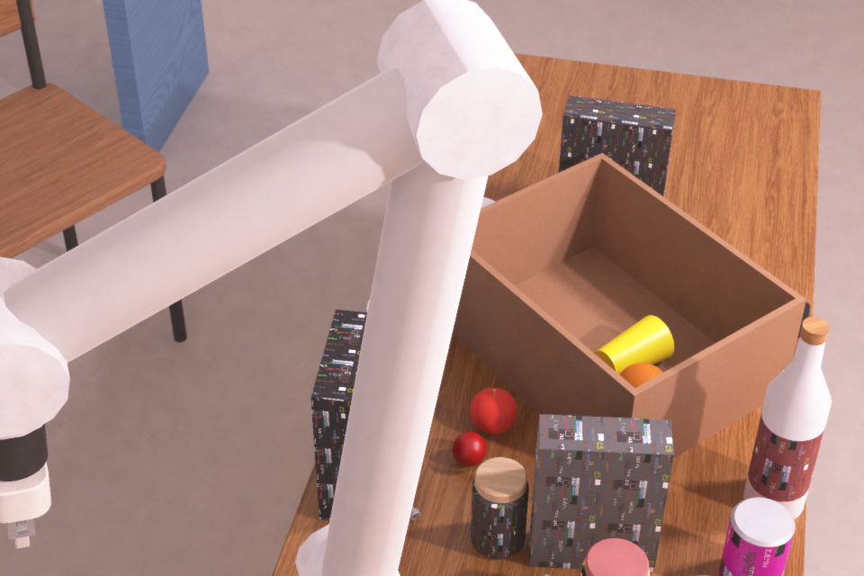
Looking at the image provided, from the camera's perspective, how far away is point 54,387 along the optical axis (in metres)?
1.208

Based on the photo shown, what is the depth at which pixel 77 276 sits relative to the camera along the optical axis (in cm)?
118.9

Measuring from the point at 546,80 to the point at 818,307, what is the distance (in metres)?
0.960

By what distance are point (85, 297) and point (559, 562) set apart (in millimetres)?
791

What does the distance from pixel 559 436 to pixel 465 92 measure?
62.1cm

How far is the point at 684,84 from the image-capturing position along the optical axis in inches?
101.53

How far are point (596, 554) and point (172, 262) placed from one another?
0.669 meters

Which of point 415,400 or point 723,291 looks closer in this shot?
point 415,400

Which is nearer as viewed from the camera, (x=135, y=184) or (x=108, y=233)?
(x=108, y=233)

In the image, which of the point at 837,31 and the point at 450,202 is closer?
the point at 450,202

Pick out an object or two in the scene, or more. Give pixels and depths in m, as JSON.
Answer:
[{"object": "can", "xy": [757, 539], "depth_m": 1.664}, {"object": "bottle", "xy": [792, 425], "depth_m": 1.711}]

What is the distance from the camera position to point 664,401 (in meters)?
1.806

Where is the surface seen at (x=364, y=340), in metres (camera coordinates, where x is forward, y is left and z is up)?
(1.345, 0.062, -0.049)

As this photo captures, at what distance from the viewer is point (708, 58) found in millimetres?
3932

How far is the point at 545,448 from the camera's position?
1.631 meters

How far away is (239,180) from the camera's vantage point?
3.853 ft

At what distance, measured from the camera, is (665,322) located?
2.100 meters

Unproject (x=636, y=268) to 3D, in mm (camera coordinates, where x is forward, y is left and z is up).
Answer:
(2156, -304, 29)
